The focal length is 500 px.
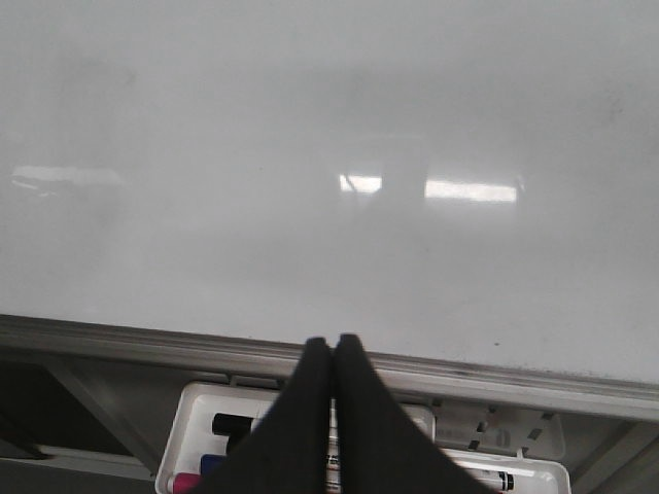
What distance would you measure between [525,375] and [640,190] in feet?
0.33

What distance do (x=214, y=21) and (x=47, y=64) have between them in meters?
0.09

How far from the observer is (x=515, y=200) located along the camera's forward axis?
0.23 m

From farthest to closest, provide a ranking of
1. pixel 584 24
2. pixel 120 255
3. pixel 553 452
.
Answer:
1. pixel 553 452
2. pixel 120 255
3. pixel 584 24

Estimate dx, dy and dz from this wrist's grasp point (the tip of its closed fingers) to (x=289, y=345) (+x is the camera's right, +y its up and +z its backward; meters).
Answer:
(-0.023, -0.025, -0.144)

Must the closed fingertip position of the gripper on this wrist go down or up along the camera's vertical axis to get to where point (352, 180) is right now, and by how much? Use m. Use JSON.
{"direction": "up", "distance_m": 0.059}

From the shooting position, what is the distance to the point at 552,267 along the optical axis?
9.29 inches

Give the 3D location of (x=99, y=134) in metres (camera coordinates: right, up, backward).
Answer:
(-0.119, 0.052, -0.257)

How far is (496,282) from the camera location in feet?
0.79

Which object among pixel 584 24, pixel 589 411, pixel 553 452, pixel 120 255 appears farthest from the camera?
pixel 553 452

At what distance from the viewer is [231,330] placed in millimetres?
265

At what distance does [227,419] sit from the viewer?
1.310 ft

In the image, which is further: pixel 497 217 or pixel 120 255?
pixel 120 255

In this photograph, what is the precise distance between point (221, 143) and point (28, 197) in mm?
111

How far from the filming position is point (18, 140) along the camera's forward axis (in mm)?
264

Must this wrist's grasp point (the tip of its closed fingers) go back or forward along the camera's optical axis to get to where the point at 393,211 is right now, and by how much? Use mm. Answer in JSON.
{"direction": "forward", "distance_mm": 125}

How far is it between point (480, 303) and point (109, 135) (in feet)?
0.66

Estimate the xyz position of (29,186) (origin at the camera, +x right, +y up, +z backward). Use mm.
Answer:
(-160, 26, -268)

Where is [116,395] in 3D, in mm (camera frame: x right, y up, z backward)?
(-192, -141, -450)

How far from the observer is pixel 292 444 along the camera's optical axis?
7.2 centimetres

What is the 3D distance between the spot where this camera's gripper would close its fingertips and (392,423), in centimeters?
4.1

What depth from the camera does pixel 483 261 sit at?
0.788 ft

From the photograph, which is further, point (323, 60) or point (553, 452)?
point (553, 452)

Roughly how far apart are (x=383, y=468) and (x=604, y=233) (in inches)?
8.04

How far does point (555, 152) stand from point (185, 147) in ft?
0.57

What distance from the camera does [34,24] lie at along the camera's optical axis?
251 millimetres

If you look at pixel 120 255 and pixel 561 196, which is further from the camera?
pixel 120 255
